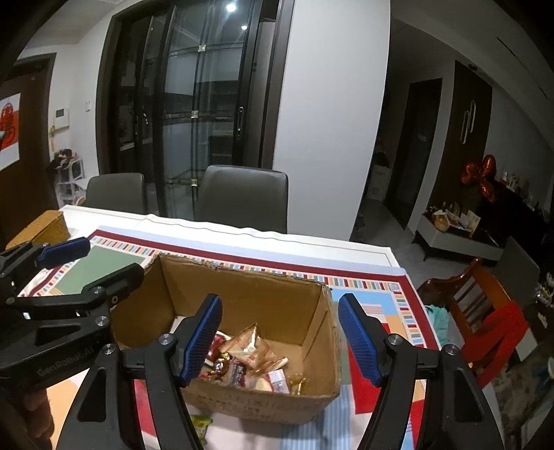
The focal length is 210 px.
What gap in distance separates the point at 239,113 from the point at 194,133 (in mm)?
364

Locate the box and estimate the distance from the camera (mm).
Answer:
(262, 405), 148 mm

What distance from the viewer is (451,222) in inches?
66.95

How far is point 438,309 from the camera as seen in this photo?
570mm

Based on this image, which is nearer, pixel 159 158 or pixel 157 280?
pixel 157 280

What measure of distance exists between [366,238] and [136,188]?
2115 mm

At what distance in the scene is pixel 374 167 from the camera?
3024 millimetres

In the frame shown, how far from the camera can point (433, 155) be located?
186.9 cm

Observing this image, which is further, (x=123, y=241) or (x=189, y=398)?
(x=123, y=241)

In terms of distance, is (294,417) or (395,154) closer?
(294,417)

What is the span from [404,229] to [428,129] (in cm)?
138.4

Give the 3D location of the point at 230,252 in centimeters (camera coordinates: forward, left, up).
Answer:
(53.2, 12.6, -3.6)

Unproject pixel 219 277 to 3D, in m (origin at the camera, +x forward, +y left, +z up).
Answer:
(0.264, 0.078, -0.050)

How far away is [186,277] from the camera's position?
0.889 ft

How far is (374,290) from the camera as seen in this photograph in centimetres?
46.2

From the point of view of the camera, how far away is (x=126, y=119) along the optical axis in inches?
55.49

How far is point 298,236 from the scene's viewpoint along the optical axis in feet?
2.07

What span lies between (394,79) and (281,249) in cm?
375.6

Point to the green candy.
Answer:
(201, 426)
